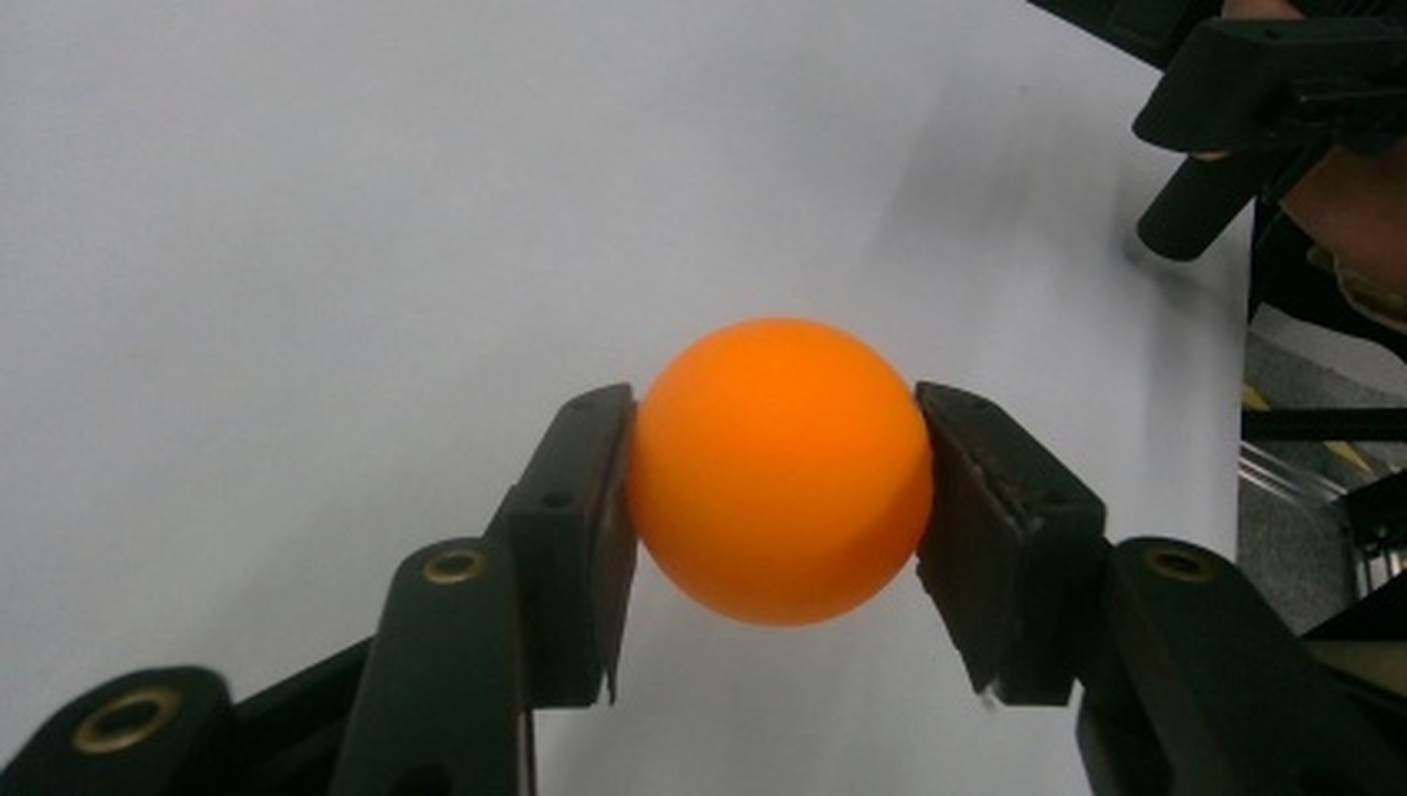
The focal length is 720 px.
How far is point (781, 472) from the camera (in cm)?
7.1
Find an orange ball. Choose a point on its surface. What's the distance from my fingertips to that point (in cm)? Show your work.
Where the fingertips would meet: at (769, 439), depth ≈ 11.2 cm
Orange ball: at (778, 485), depth ≈ 7.1 cm
Forward = object depth − fingertip depth = 7.1 − 11.2 = -4.1 cm
Right of the fingertips ≈ -0.3 cm
Down from the fingertips ≈ 0.2 cm
Straight-line distance = √(forward² + right² + down²) = √((-4.1)² + (-0.3)² + 0.2²) = 4.1 cm
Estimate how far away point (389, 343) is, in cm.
17.1
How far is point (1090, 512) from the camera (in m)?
0.061
